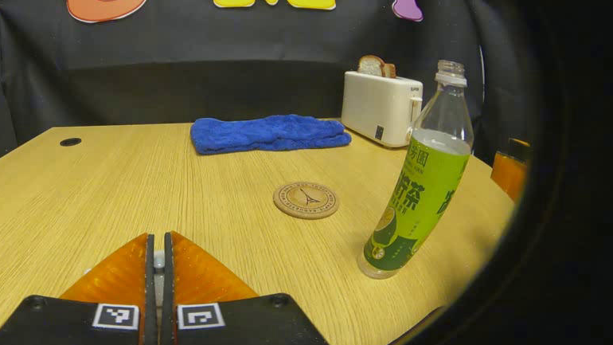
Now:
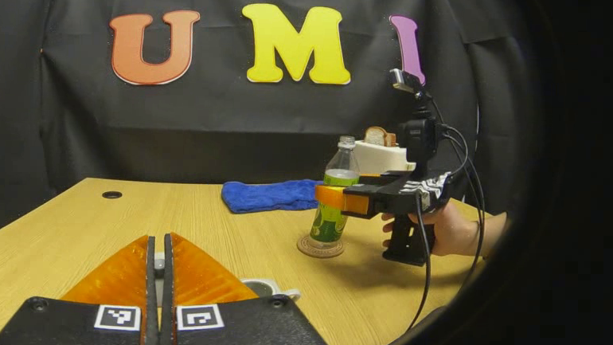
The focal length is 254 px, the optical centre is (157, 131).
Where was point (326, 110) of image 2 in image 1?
[310, 36]
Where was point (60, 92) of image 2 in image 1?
[20, 44]
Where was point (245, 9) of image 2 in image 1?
out of view
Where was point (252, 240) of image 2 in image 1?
[216, 183]
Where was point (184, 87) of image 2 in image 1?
[144, 19]
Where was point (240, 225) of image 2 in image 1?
[207, 169]
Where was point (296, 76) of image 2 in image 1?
[271, 0]
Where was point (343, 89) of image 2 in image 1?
[328, 14]
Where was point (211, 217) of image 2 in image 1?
[175, 160]
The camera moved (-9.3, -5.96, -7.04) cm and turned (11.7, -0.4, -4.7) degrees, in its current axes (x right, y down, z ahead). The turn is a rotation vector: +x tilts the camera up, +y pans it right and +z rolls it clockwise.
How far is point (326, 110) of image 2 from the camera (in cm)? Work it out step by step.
Match in image 1: (310, 36)
Lens distortion: too large to triangulate
Depth ≈ 65.0 cm
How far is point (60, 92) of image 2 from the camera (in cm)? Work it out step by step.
Match in image 1: (20, 44)
Lens distortion: too large to triangulate
Depth ≈ 89.8 cm
